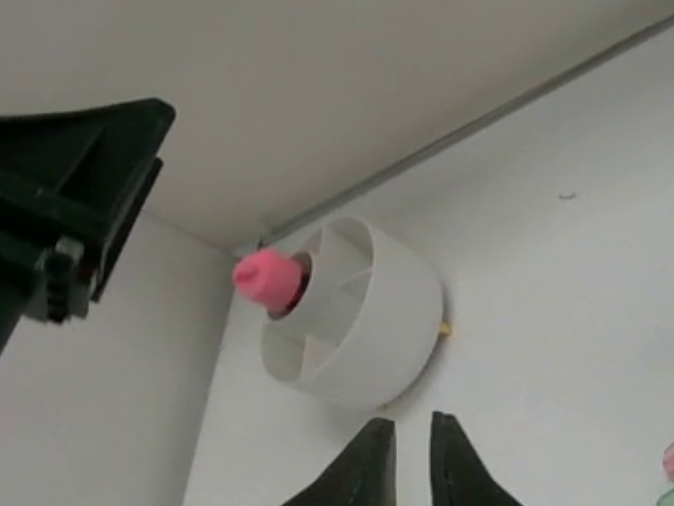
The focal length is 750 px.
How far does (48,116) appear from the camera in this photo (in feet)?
1.114

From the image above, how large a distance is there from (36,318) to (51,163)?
0.241 feet

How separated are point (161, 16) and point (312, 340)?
0.327 metres

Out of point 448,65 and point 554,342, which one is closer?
point 554,342

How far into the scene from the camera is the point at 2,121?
329 mm

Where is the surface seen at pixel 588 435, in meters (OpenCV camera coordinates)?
(0.159, 0.115, 0.450)

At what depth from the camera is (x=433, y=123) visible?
0.763 m

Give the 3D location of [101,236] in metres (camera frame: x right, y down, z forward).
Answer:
(-0.095, -0.006, 0.322)

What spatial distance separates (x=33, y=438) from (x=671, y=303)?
66.1cm

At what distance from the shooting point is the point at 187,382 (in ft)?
3.089

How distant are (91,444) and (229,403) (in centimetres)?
15.5

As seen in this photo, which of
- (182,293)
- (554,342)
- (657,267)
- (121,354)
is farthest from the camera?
(182,293)

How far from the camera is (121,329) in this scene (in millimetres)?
917

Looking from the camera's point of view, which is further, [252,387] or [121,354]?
[121,354]

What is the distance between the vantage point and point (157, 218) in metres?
1.001

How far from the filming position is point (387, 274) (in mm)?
563

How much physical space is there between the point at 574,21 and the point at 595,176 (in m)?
0.154

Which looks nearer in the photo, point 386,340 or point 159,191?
point 386,340

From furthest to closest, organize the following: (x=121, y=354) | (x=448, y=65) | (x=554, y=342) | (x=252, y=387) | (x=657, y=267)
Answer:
1. (x=121, y=354)
2. (x=252, y=387)
3. (x=448, y=65)
4. (x=554, y=342)
5. (x=657, y=267)

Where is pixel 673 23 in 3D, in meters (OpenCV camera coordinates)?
(0.257, -0.177, 0.563)

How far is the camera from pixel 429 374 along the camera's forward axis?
1.968 ft

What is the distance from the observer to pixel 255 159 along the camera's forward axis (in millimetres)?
865

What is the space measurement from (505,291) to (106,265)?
32.1 centimetres
